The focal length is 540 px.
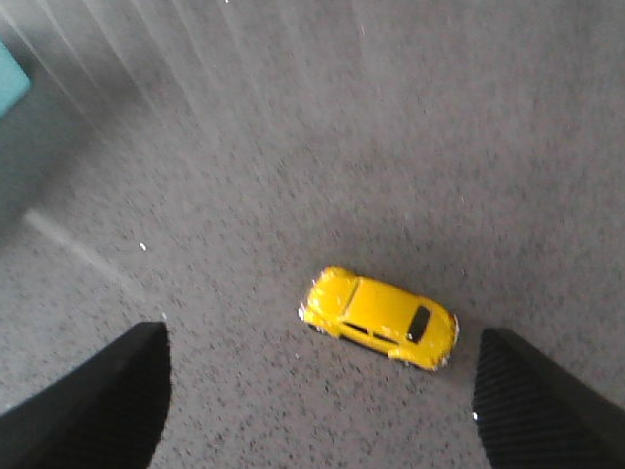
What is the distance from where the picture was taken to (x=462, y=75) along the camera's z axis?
0.498m

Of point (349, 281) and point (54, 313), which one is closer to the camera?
point (349, 281)

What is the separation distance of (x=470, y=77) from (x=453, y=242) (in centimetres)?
17.2

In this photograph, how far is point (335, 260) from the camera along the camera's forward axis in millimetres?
434

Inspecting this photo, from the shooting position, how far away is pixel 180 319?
1.444 feet

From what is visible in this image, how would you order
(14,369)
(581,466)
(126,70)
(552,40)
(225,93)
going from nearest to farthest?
(581,466) < (14,369) < (552,40) < (225,93) < (126,70)

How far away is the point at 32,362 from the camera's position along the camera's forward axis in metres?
0.462

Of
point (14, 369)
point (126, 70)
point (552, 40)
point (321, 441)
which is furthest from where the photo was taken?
point (126, 70)

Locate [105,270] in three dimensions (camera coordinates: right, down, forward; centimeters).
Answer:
(-18.3, 3.2, 48.7)

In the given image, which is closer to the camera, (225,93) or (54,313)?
(54,313)

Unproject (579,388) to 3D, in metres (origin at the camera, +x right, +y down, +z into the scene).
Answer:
(0.044, 0.025, 0.089)

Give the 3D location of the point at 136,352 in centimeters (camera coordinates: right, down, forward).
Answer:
(-3.1, 2.1, 9.8)

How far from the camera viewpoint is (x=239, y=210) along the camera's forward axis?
48.2 cm

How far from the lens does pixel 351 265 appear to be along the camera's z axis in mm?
429

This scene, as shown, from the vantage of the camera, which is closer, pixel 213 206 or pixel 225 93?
pixel 213 206

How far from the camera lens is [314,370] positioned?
39.3cm

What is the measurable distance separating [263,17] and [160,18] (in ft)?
0.455

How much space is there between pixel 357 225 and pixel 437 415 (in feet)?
0.526

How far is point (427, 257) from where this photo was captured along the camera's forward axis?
1.362ft

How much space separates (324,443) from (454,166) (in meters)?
0.241

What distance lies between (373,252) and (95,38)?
47.2cm

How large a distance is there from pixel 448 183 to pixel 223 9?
1.197 ft

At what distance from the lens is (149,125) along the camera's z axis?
565 millimetres
